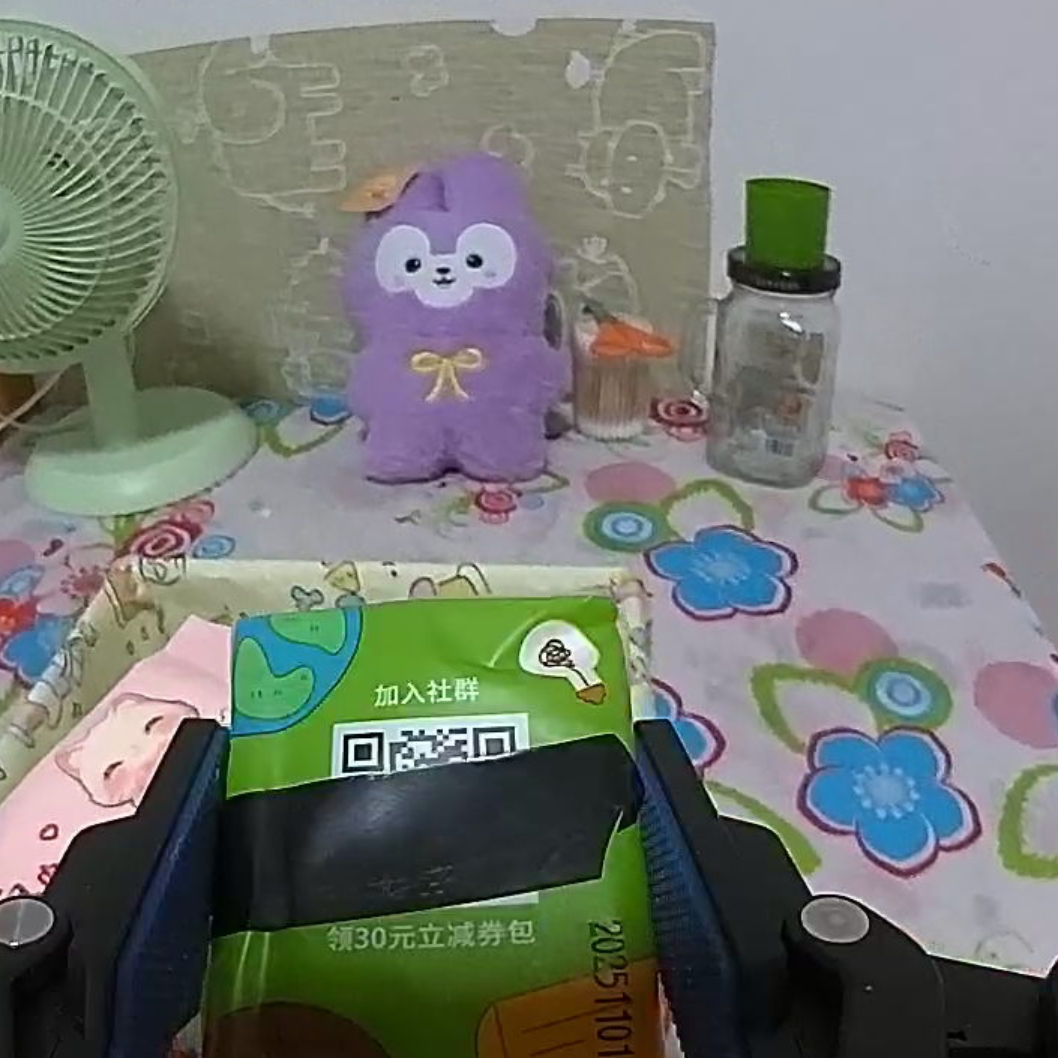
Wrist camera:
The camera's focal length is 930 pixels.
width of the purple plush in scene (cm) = 12.1
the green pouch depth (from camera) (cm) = 8.8
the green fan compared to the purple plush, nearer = green fan
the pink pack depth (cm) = 13.7
